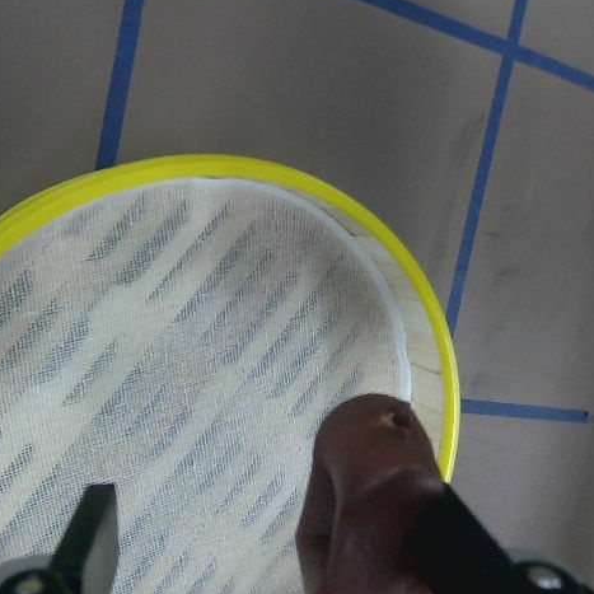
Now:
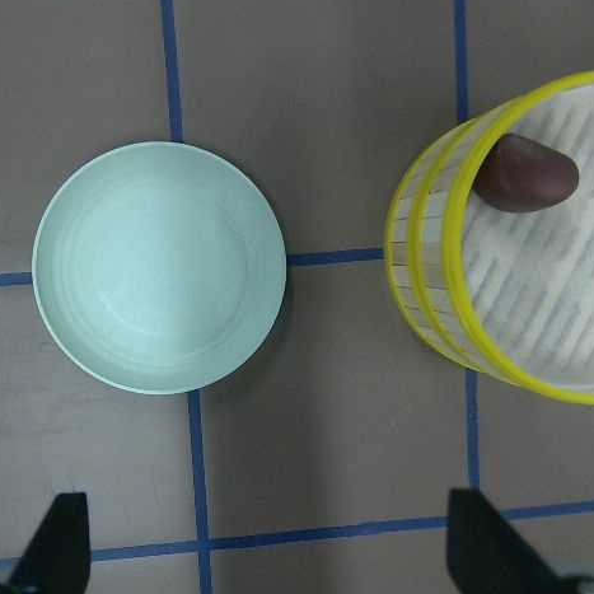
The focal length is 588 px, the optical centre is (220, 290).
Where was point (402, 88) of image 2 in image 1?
[8, 84]
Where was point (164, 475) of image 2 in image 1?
out of view
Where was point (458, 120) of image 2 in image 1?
[96, 165]
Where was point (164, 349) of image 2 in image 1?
out of view
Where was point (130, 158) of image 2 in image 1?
out of view
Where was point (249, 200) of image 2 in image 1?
out of view
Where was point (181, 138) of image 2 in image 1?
out of view
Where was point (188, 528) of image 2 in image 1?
out of view
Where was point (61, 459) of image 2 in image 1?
out of view
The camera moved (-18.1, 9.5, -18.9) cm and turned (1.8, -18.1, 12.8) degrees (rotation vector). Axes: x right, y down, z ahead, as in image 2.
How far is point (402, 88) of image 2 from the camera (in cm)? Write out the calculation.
Same point in image 1: (8, 84)
Lens distortion: small
Corrected for the turn = (8, 84) rotated by (-1.8, 18.1, -12.8) degrees = (167, 146)
Disparity in x = 167 − 402 = -235 px
Pixels from centre = 167 − 220 = -53 px
Depth = (focal length × move right − pixels from centre × move ahead) / disparity = (588 × (-18.1) − (-53) × (-18.9)) / (-235) = (-10642.8 − 1001.7) / (-235) = -11644.5 / (-235) = 49.6 cm
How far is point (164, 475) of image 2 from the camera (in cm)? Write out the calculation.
Same point in image 1: out of view, so can't triangulate
Estimated depth ≈ 50.3 cm
